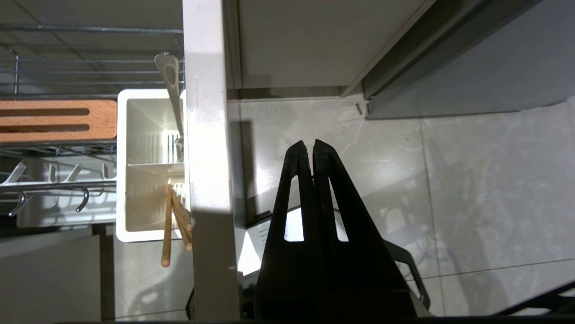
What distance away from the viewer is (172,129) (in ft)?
1.342

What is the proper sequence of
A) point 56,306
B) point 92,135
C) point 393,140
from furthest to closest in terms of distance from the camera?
point 393,140 → point 56,306 → point 92,135

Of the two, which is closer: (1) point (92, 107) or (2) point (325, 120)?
(1) point (92, 107)

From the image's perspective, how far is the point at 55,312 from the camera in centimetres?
54.5

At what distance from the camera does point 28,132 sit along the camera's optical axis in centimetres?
34.5

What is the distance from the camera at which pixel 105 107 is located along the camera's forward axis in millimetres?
354

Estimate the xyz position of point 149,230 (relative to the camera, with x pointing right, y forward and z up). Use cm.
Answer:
(-15.7, 33.4, -7.3)

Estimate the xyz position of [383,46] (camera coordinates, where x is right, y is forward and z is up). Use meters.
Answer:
(0.210, 0.623, 0.259)

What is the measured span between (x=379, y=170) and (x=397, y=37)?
43.4cm

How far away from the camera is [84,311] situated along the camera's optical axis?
0.632 metres

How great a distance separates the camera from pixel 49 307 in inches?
20.87

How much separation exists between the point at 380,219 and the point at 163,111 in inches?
29.98

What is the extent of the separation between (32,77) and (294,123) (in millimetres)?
653

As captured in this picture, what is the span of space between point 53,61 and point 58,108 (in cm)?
24.7

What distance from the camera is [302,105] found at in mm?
962

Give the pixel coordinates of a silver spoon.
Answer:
(172,86)

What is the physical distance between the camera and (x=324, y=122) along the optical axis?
951 millimetres
